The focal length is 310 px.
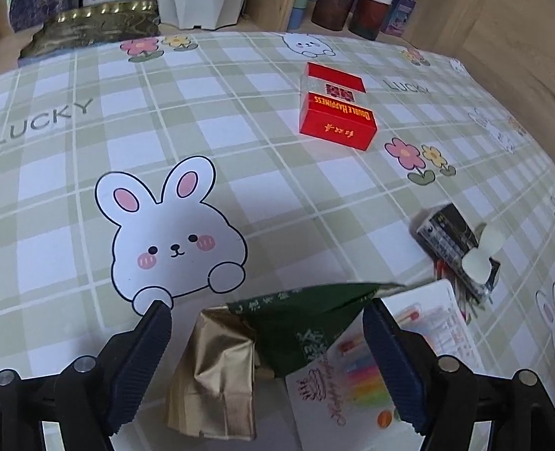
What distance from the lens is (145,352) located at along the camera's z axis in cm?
7.9

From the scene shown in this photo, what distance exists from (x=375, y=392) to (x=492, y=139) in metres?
0.40

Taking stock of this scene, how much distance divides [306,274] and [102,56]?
282 mm

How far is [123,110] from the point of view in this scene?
0.641 feet

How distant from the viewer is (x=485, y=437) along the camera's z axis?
11.9 centimetres

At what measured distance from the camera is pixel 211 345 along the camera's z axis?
9.2 cm

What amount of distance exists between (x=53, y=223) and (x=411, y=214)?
0.749 ft

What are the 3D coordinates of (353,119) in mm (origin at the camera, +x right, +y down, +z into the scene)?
(56, -78, 212)

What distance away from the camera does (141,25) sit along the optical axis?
35.0cm

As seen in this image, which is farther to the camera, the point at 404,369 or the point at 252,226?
the point at 252,226

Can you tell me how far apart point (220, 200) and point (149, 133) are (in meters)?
0.07

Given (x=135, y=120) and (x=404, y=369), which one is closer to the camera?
(x=404, y=369)

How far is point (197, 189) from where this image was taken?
0.561ft

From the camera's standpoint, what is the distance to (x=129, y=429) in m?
0.09

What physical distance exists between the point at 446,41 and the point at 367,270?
67.5 cm

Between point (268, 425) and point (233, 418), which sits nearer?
point (233, 418)

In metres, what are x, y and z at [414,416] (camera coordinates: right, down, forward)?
(0.036, 0.050, 0.063)

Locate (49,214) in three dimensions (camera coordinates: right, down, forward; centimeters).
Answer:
(-12.7, -0.6, 13.6)

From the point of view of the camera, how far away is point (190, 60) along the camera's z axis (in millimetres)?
254

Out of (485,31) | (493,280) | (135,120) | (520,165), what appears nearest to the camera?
(493,280)

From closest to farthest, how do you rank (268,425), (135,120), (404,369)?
(404,369) < (268,425) < (135,120)

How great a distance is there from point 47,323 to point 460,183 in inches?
12.67

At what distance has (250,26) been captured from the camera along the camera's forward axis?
0.40m
